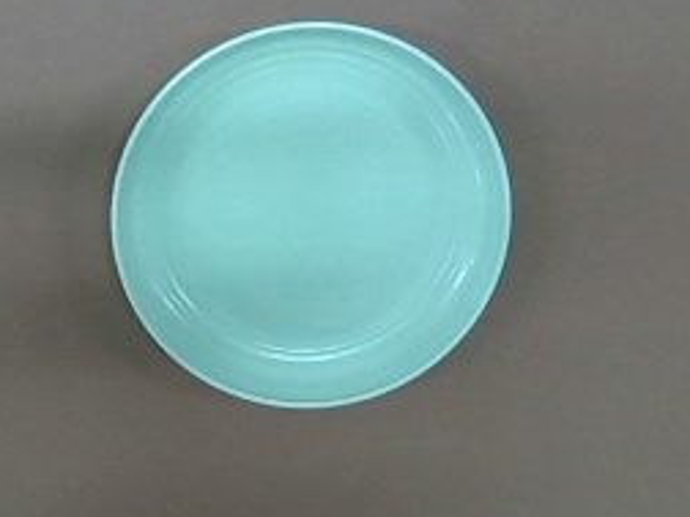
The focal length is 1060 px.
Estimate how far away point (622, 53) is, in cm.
53.4
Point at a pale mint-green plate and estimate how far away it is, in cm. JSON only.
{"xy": [310, 187], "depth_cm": 53.8}
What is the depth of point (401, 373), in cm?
54.2
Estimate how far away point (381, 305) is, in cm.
55.0
